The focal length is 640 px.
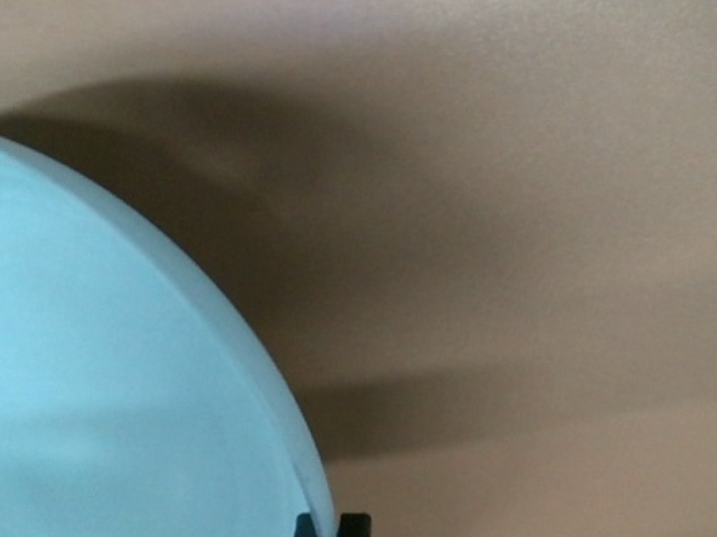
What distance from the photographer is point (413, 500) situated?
0.22 meters

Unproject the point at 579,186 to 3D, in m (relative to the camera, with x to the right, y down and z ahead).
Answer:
(0.062, -0.023, 0.177)

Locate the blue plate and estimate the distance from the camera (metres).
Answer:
[45,409], 0.194 metres

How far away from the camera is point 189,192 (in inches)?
7.28

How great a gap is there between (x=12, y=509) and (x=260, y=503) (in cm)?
9.3

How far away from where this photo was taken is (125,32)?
169 mm

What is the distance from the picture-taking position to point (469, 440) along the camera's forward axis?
0.683 ft

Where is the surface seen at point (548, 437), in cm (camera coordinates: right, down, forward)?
(6.3, 5.6, 20.6)

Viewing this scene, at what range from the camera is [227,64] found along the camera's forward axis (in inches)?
6.75

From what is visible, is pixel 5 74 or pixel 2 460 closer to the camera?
pixel 5 74

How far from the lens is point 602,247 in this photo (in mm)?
183

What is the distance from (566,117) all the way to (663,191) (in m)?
0.04

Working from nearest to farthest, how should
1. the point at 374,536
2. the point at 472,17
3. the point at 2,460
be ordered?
the point at 472,17 → the point at 2,460 → the point at 374,536

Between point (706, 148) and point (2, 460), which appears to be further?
point (2, 460)

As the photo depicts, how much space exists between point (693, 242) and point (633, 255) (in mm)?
17

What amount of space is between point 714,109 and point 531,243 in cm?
5.9

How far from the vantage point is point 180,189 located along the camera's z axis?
185 millimetres

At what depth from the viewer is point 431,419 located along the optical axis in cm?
20.6
